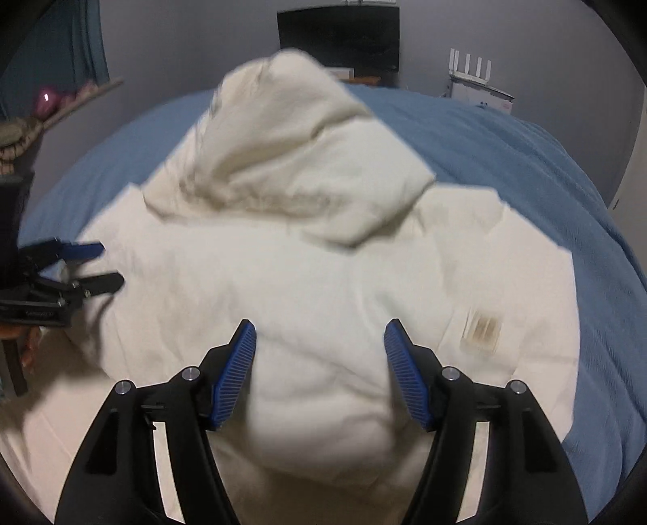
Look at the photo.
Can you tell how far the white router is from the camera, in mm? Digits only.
941
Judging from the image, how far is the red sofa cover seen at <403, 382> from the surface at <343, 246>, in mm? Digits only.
Not in frame.
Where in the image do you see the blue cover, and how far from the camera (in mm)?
<525, 170>, 299 mm
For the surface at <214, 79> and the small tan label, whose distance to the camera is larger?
surface at <214, 79>
